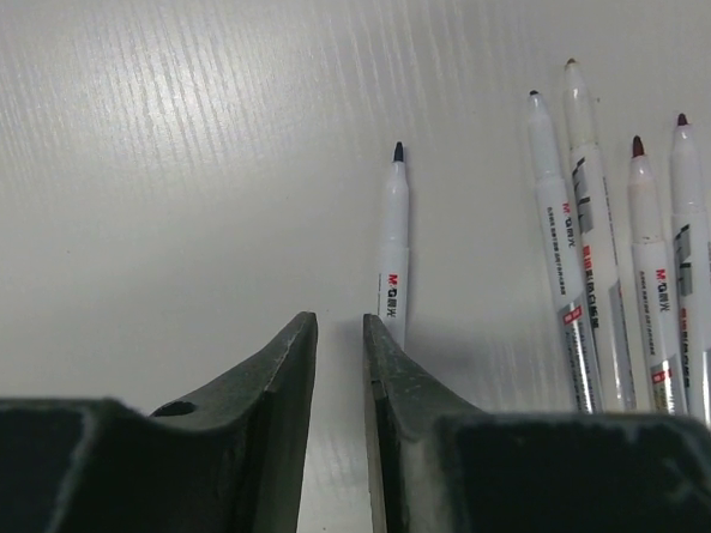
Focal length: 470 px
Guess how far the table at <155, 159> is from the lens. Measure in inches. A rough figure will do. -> about 7 in
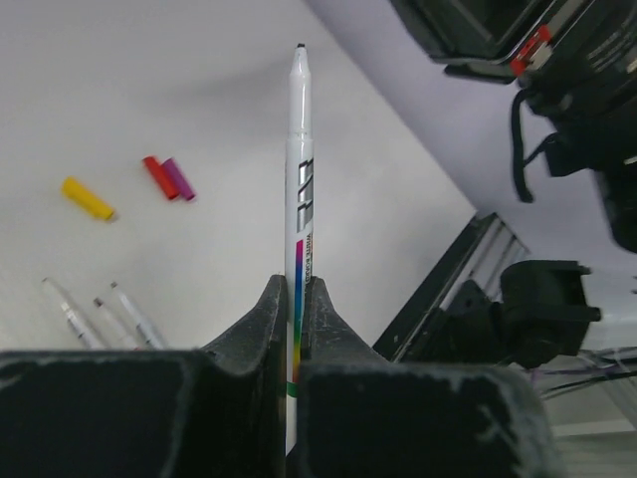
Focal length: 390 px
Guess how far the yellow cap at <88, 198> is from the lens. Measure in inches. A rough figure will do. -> about 12 in
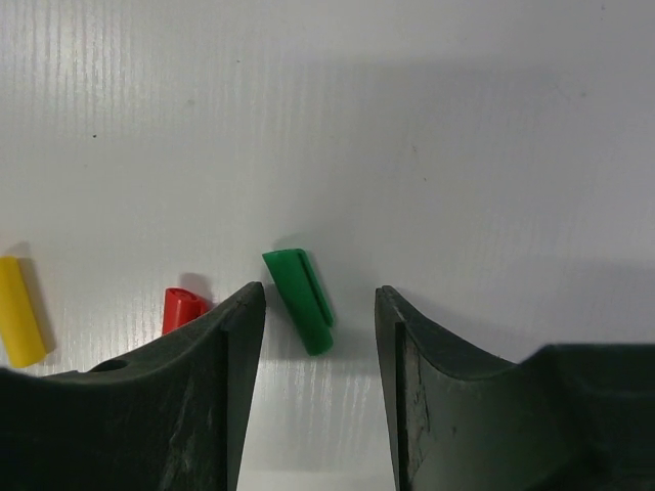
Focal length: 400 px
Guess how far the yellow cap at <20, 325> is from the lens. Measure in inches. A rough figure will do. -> about 6 in
